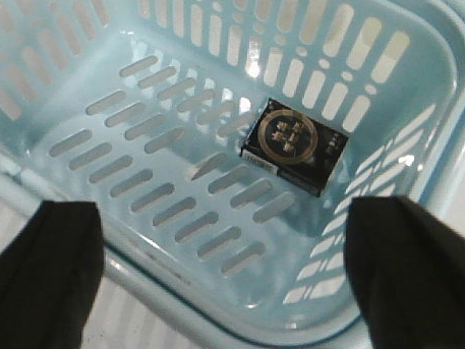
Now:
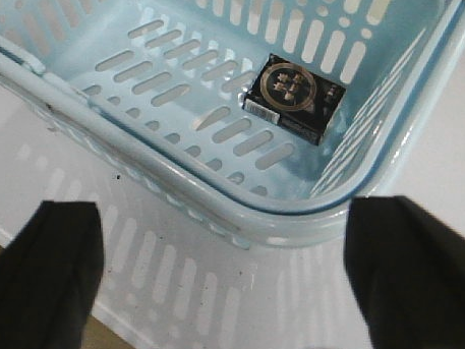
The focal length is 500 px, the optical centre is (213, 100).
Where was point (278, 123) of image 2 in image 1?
[277, 174]
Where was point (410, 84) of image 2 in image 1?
[418, 192]
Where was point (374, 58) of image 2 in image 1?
[381, 115]
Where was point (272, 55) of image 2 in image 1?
[271, 100]
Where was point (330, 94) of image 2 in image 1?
[331, 144]
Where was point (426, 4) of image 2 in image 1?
[436, 76]
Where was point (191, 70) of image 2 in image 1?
[186, 112]
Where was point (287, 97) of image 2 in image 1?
[286, 147]
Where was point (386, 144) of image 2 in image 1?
hidden
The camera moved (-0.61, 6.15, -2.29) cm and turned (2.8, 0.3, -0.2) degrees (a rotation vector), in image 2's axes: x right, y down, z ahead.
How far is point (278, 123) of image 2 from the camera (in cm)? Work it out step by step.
Match in image 1: (277, 174)
Lens distortion: small
Corrected for the turn = (277, 174) rotated by (-2.8, -0.3, 0.2) degrees = (275, 199)
Shift in y = 199 - 123 = 76 px
Pixels from centre = 199 - 100 = 99 px
Depth = (focal length * move down - pixels from centre * move ahead) / shift = (500 * 6.15 - 99 * (-2.29)) / 76 = (3075 - (-226.71)) / 76 = 3301.71 / 76 = 43.4 cm
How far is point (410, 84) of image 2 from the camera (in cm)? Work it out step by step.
Match in image 1: (418, 192)
Lens distortion: small
Corrected for the turn = (418, 192) rotated by (-2.8, -0.3, 0.2) degrees = (417, 218)
Shift in y = 218 - 84 = 134 px
Pixels from centre = 218 - 100 = 118 px
Depth = (focal length * move down - pixels from centre * move ahead) / shift = (500 * 6.15 - 118 * (-2.29)) / 134 = (3075 - (-270.22)) / 134 = 3345.22 / 134 = 25.0 cm
